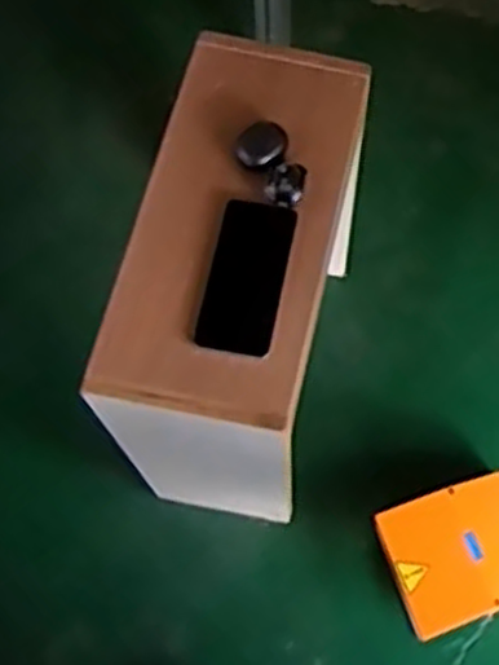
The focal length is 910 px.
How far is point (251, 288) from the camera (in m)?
0.908
